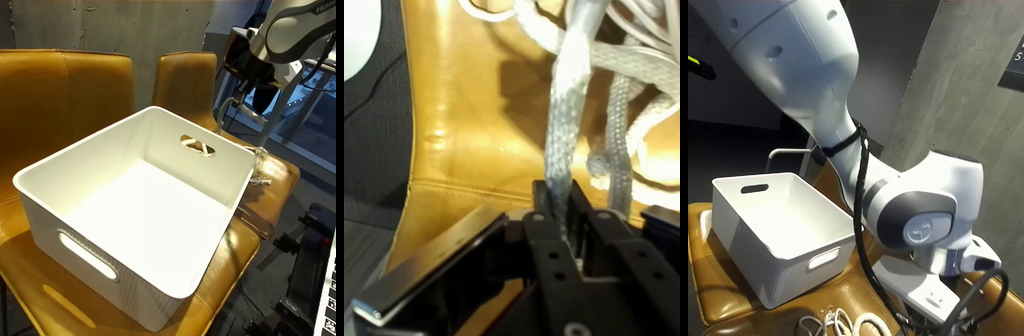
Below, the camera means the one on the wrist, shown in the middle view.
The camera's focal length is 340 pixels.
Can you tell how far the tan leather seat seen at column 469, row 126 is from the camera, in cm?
Its depth is about 34.8 centimetres.
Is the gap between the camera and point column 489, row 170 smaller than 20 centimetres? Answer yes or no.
no
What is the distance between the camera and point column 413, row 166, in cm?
The camera is 37.1 centimetres from point column 413, row 166.
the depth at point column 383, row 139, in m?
I'd say 1.290 metres.
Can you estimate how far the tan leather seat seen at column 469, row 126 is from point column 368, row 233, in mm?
My estimate is 1289 millimetres.
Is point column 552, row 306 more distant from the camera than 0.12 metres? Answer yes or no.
no
